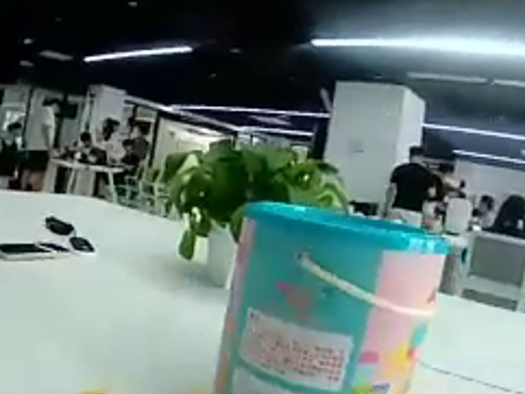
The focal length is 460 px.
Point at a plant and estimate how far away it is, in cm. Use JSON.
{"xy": [212, 183], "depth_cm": 82.2}
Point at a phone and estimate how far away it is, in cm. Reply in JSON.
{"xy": [14, 251], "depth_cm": 81.7}
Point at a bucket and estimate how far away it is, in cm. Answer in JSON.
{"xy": [334, 292], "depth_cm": 33.7}
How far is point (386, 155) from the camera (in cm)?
550.7
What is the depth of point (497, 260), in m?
2.36
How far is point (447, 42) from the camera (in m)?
3.72
